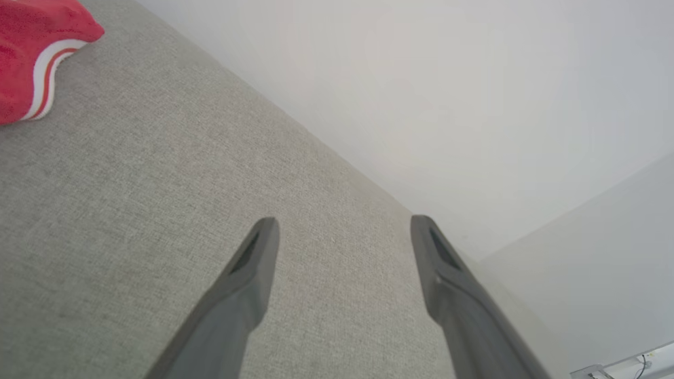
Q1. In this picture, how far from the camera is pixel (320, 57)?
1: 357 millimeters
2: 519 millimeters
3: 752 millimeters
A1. 2

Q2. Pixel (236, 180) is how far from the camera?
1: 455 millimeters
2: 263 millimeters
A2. 2

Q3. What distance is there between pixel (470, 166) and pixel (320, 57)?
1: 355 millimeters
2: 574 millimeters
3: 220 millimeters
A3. 1

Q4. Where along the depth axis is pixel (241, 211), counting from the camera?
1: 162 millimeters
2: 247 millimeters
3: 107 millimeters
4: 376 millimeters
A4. 2

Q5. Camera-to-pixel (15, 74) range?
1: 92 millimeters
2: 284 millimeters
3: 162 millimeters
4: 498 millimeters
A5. 3

